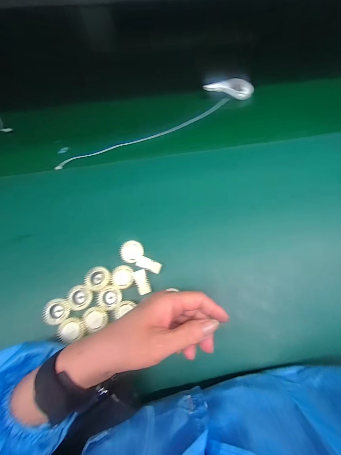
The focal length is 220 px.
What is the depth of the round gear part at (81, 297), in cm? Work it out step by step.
Opposite edges: (79, 284), (79, 311)
Real size: about 3.5 cm
Apparent size = 311 - 284 = 27 px
Depth = focal length * real size / apparent size = 220 * 3.5 / 27 = 28.5 cm
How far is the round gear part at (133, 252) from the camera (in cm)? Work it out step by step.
Opposite edges: (119, 252), (144, 252)
Real size: about 3.5 cm
Apparent size = 144 - 119 = 25 px
Depth = focal length * real size / apparent size = 220 * 3.5 / 25 = 30.8 cm
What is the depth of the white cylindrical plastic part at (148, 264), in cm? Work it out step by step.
Opposite edges: (136, 259), (161, 270)
Real size: about 3.6 cm
Apparent size = sqrt((161 - 136)^2 + (270 - 259)^2) = 27 px
Depth = focal length * real size / apparent size = 220 * 3.6 / 27 = 29.3 cm
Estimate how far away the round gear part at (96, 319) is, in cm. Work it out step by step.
Opposite edges: (83, 323), (107, 314)
Real size: about 3.4 cm
Apparent size = sqrt((107 - 83)^2 + (323 - 314)^2) = 26 px
Depth = focal length * real size / apparent size = 220 * 3.4 / 26 = 28.8 cm
